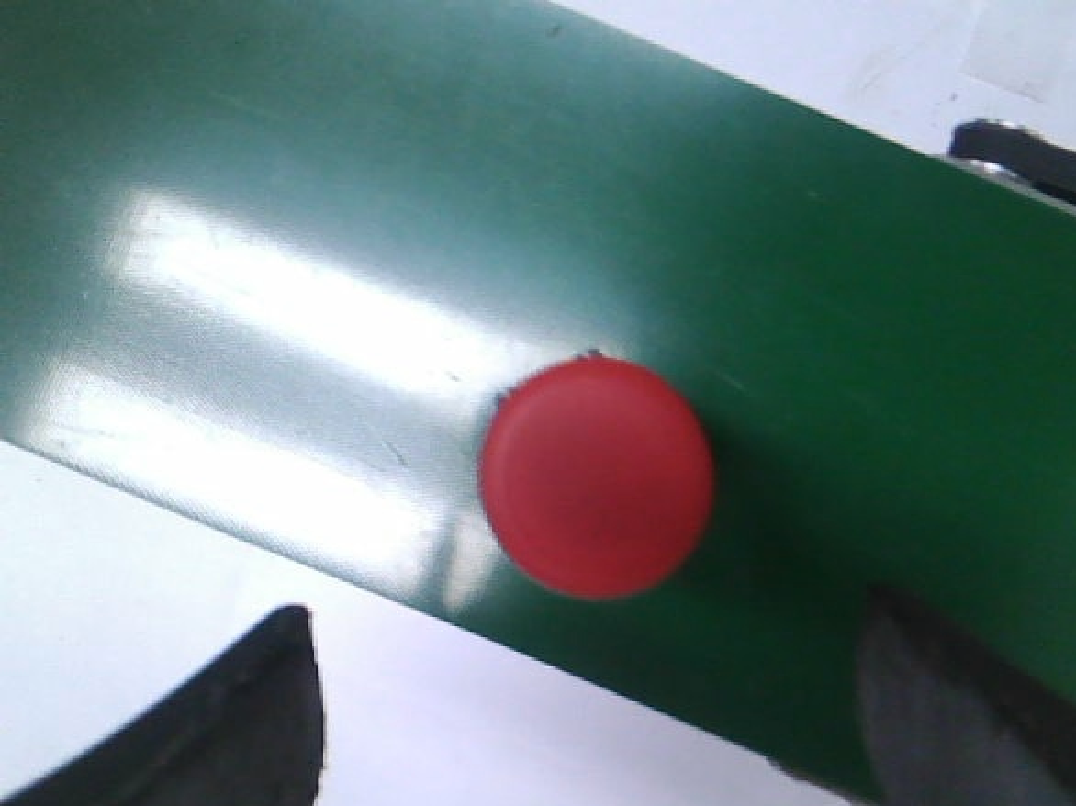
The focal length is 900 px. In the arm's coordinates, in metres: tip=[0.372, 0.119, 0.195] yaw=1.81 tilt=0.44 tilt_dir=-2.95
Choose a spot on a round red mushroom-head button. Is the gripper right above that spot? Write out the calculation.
Round red mushroom-head button: at (597, 467)
Spot straight below the gripper: (596, 612)
Gap right in the picture ≈ 0.002 m
Gap up in the picture ≈ 0.027 m
Picture right, in the arm's axes = (cos(yaw), sin(yaw)) = (cos(1.81), sin(1.81)) = (-0.237, 0.972)
Picture up, in the arm's axes = (-sin(yaw), cos(yaw)) = (-0.972, -0.237)
Move = gap right × picture right + gap up × picture up = 0.002 × (-0.237, 0.972) + 0.027 × (-0.972, -0.237) = (-0.027, -0.004) m
Target = tip + move = (0.372, 0.119) + (-0.027, -0.004) = (0.345, 0.115) m
Length of the move = √((-0.027)² + (-0.004)²) = 0.027 m
Lined up (within 0.02 m)? 0.027 ≥ 0.02, so no
